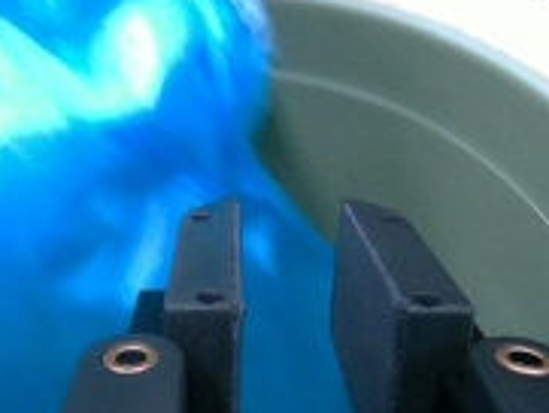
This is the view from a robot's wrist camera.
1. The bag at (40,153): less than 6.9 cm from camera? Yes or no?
No.
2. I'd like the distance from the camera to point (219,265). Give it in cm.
I'd estimate 8.0 cm.
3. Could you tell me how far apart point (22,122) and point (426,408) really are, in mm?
roughly 109 mm
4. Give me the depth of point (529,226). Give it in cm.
Looks like 20.4 cm.
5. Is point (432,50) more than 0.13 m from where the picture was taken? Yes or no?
Yes.
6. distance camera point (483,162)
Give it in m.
Estimated at 0.213 m.
